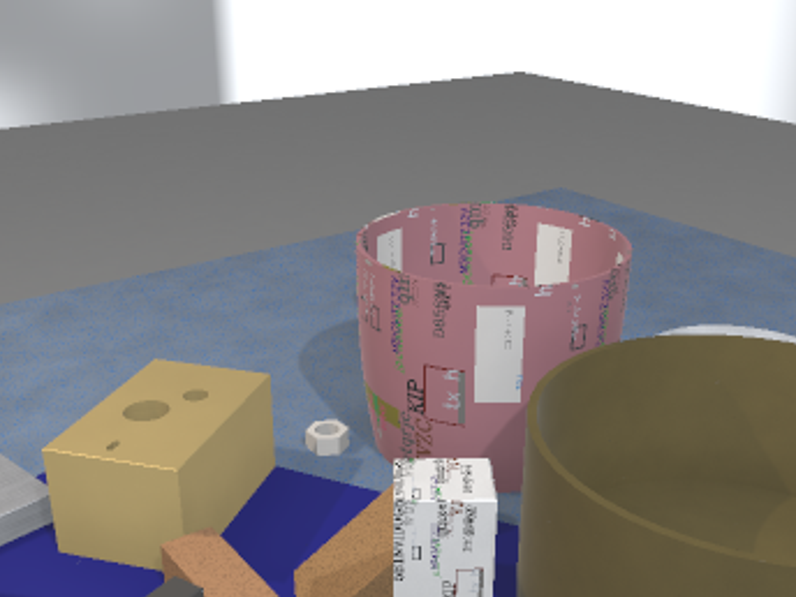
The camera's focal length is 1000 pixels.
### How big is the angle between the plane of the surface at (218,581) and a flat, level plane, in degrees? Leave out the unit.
0

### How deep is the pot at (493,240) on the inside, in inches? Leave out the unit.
5.6

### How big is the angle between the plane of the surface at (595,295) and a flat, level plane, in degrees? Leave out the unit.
90

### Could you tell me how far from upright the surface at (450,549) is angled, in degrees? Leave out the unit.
0

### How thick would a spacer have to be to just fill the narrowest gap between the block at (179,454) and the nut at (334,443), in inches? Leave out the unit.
1.2

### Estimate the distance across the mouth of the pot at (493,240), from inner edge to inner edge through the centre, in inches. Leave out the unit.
6.9

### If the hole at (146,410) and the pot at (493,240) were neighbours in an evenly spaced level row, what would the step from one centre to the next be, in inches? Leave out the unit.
9.1

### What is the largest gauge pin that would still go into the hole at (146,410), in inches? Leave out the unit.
1.1

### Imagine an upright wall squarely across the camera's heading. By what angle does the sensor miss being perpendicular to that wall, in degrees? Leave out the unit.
69

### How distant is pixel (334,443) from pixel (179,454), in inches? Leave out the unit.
6.0

